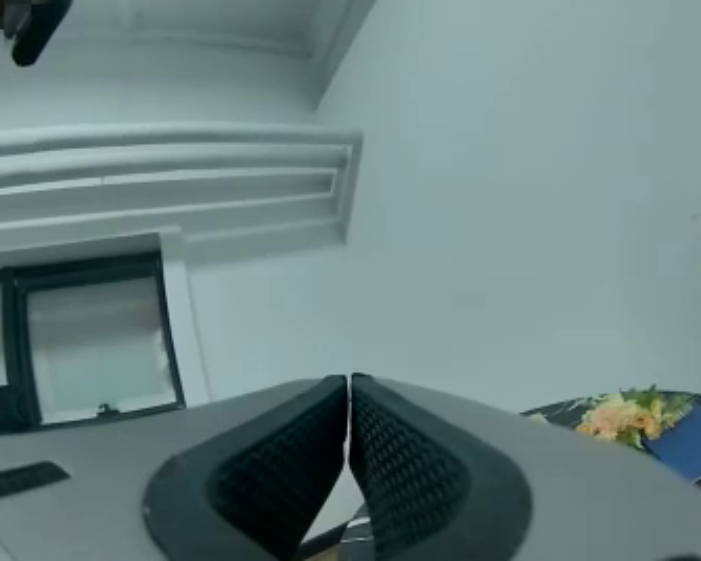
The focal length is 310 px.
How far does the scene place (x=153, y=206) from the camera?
1.487 meters

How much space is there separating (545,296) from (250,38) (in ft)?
8.122

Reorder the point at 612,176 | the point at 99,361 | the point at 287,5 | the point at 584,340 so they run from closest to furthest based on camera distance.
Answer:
1. the point at 612,176
2. the point at 584,340
3. the point at 99,361
4. the point at 287,5

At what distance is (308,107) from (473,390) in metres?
1.984

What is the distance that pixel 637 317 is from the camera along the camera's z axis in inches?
26.62

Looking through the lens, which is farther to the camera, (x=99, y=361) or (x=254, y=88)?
(x=254, y=88)

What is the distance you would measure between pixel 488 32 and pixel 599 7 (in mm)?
382

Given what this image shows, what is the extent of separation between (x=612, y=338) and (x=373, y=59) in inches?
60.30

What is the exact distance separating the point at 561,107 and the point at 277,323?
1.548 m

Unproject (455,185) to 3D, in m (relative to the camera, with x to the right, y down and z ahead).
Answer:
(0.399, -0.351, 1.118)

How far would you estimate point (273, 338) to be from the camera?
64.55 inches

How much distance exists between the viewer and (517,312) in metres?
1.014

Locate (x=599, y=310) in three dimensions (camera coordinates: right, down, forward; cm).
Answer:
(69.7, 11.3, 76.7)

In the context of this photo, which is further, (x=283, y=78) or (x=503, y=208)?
(x=283, y=78)

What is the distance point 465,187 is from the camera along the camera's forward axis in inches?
42.54

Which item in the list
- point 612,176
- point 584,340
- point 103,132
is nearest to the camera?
point 612,176

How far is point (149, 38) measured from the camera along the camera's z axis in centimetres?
150.8

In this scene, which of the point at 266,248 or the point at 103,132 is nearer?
the point at 103,132

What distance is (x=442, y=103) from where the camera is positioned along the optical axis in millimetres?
1057

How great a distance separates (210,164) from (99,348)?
118.7 cm

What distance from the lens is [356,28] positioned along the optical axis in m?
1.580

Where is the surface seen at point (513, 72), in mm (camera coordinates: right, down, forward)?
(523, -635, 784)

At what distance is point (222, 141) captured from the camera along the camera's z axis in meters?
1.241
